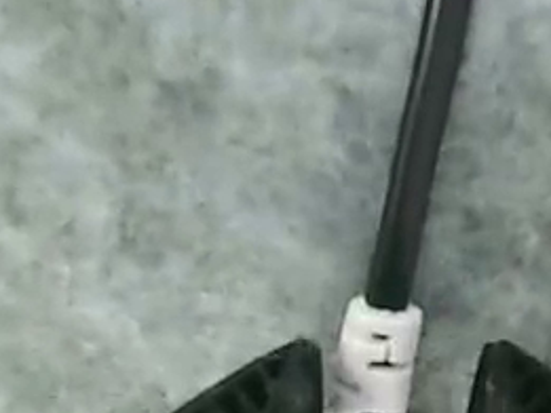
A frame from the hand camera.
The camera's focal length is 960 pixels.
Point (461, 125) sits 13.2 cm from the camera.
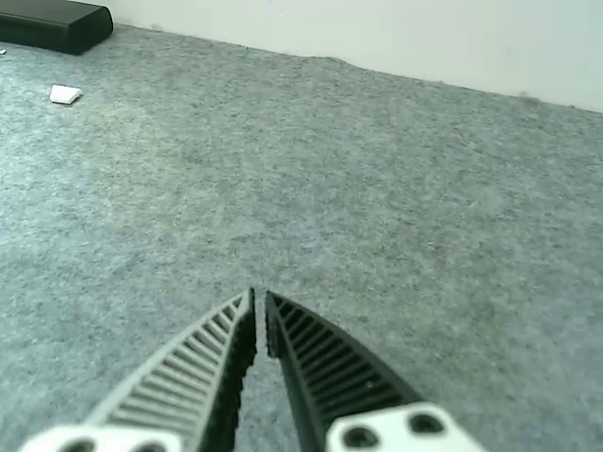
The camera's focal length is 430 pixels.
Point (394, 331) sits 21.0 cm from the camera.
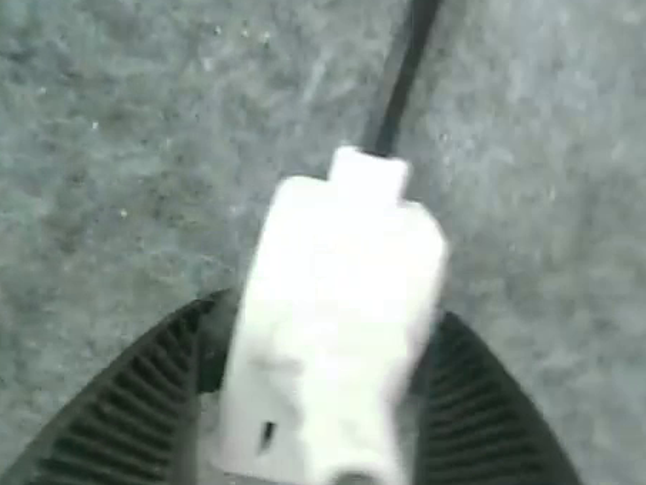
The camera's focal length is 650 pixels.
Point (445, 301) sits 13.4 cm from the camera.
